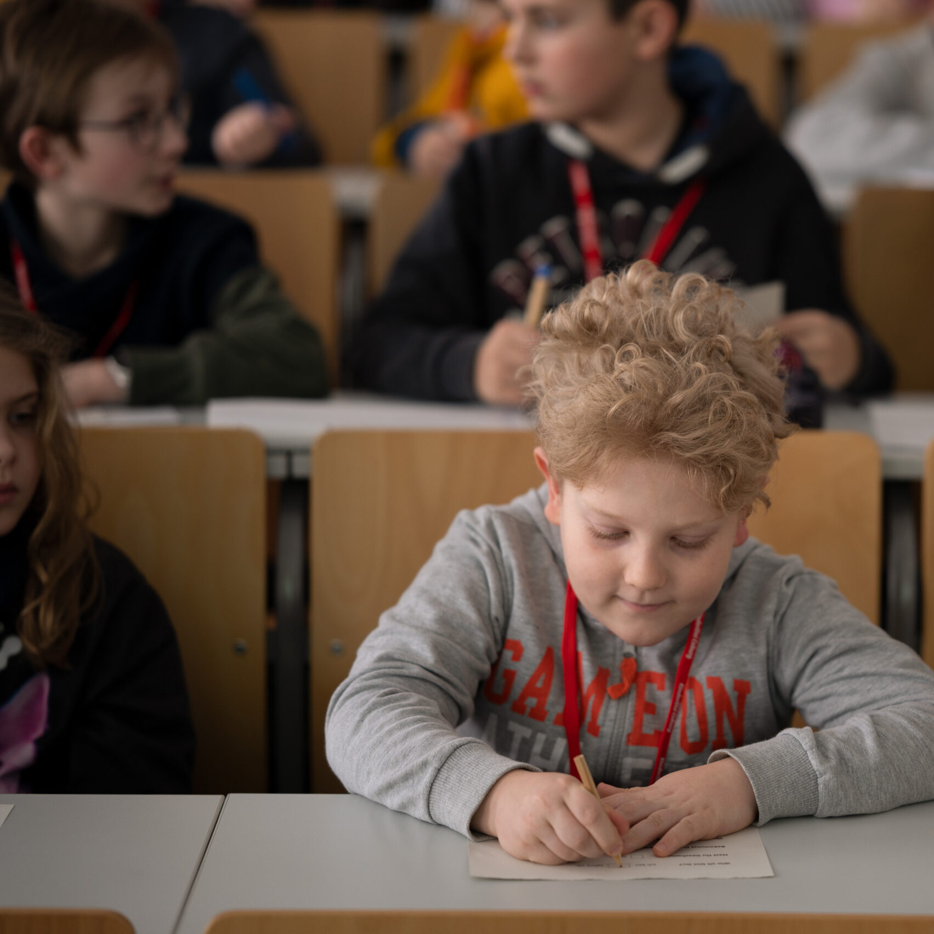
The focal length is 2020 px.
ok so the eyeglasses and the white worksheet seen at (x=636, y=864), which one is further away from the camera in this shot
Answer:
The eyeglasses is further away.
